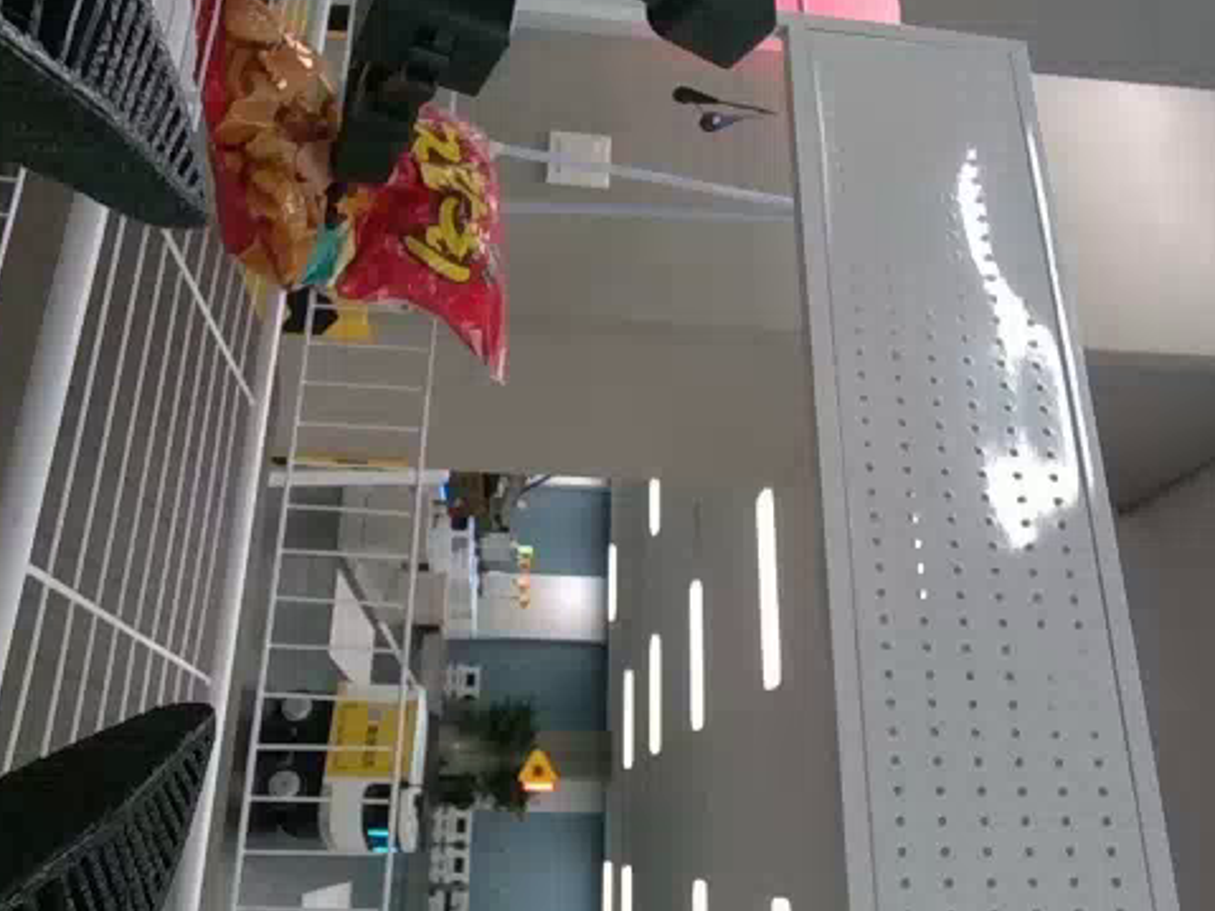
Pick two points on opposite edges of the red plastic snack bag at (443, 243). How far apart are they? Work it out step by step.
True span ~ 8.2 cm
Opposite edges: (353, 243), (500, 243)
Span in the image = 500 - 353 = 147 px
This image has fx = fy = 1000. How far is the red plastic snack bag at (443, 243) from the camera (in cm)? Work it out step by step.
Distance = focal length * true span / span in the image = 1000 * 8.2 / 147 = 55.8 cm
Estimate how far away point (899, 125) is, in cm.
72.7
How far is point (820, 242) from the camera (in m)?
0.681
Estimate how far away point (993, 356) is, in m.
0.668
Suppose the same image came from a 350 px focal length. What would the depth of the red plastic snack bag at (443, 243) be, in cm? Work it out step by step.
Distance = focal length * true span / span in the image = 350 * 8.2 / 147 = 19.5 cm
